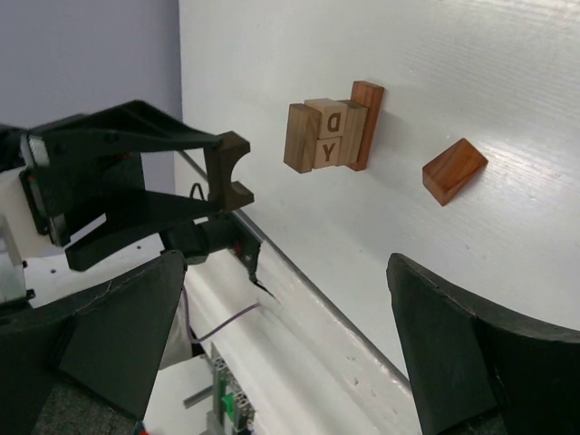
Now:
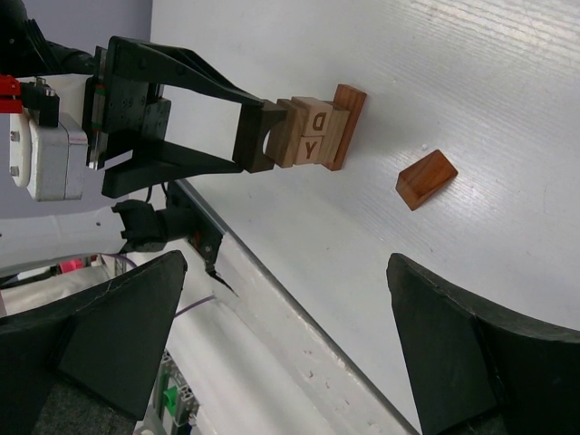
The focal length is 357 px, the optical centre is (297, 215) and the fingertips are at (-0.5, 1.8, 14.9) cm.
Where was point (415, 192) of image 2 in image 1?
[441, 186]
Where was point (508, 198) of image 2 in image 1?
[548, 185]
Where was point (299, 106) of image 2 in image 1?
[312, 109]
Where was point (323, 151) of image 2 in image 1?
[343, 152]
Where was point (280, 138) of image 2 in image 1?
[296, 143]
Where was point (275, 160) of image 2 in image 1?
[293, 168]
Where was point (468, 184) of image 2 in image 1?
[501, 172]
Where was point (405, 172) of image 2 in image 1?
[429, 166]
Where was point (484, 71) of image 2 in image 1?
[506, 46]
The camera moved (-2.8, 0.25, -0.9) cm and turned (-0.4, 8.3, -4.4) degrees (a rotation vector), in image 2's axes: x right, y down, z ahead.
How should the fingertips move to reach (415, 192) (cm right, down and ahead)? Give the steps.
Same point in image 1: (441, 186)
Lens distortion: small
Corrected for the turn = (441, 186) rotated by (0.4, -8.3, 4.4) degrees = (386, 194)
Parallax in x = 386 - 415 = -29 px
Pixels from centre = 386 - 297 = 89 px
Depth = (focal length * move right - pixels from centre * move ahead) / parallax = (357 * (-2.8) - 89 * (-0.9)) / (-29) = (-999.6 - (-80.1)) / (-29) = -919.5 / (-29) = 31.7 cm
Right of the camera = (x - centre x) * depth / focal length = (415 - 297) * 31.7 / 357 = 10.5 cm
Down from the camera = (y - centre y) * depth / focal length = (192 - 215) * 31.7 / 357 = -2.0 cm
From the fingertips = (right, down, depth) - fingertips = (10.5, -2.0, 31.7) - (-0.5, 1.8, 14.9) = (11.0, -3.8, 16.8) cm
Would the fingertips close on that exact spot? no
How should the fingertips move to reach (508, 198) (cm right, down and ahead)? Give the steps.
Same point in image 1: (548, 185)
Lens distortion: small
Corrected for the turn = (548, 185) rotated by (0.4, -8.3, 4.4) degrees = (479, 201)
Parallax in x = 479 - 508 = -29 px
Pixels from centre = 479 - 297 = 182 px
Depth = (focal length * move right - pixels from centre * move ahead) / parallax = (357 * (-2.8) - 182 * (-0.9)) / (-29) = (-999.6 - (-163.8)) / (-29) = -835.8 / (-29) = 28.8 cm
Right of the camera: about 17.3 cm
Down from the camera: about -1.4 cm
From the fingertips = (right, down, depth) - fingertips = (17.3, -1.4, 28.8) - (-0.5, 1.8, 14.9) = (17.8, -3.2, 13.9) cm
Would the fingertips close on that exact spot? no
